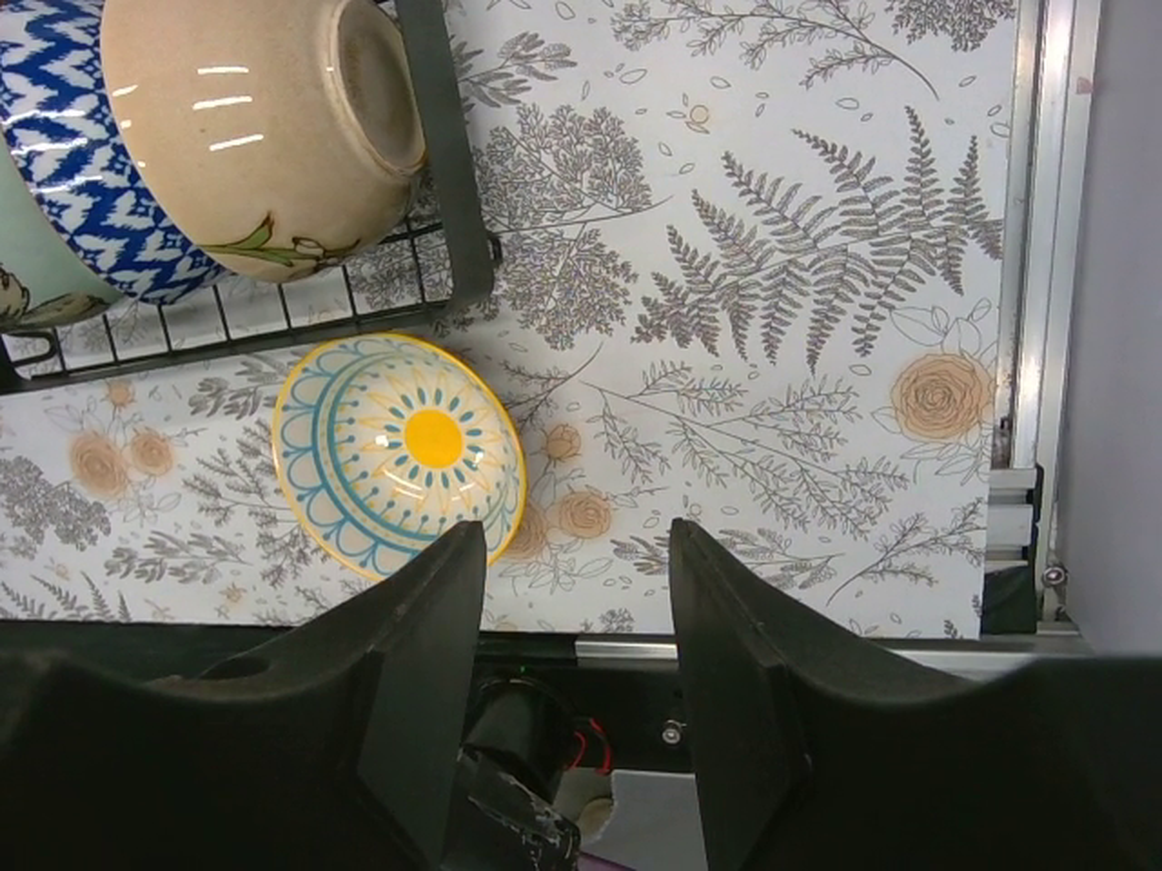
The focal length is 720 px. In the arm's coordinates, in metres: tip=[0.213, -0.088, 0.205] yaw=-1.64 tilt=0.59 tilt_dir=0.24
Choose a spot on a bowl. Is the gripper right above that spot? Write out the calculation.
Bowl: pixel (267, 118)
Spot straight below the gripper: (666, 359)
Gap right in the image ≈ -0.116 m
Gap up in the image ≈ 0.092 m
Image right, in the arm's axes = (cos(yaw), sin(yaw)) = (cos(-1.64), sin(-1.64)) = (-0.069, -0.998)
Image up, in the arm's axes = (-sin(yaw), cos(yaw)) = (0.998, -0.069)
Move = gap right × image right + gap up × image up = -0.116 × (-0.069, -0.998) + 0.092 × (0.998, -0.069) = (0.100, 0.109) m
Target = tip + move = (0.213, -0.088) + (0.100, 0.109) = (0.313, 0.021) m
Distance to move = √(0.100² + 0.109²) = 0.148 m
Lined up (within 0.02 m)? 0.148 ≥ 0.02, so no
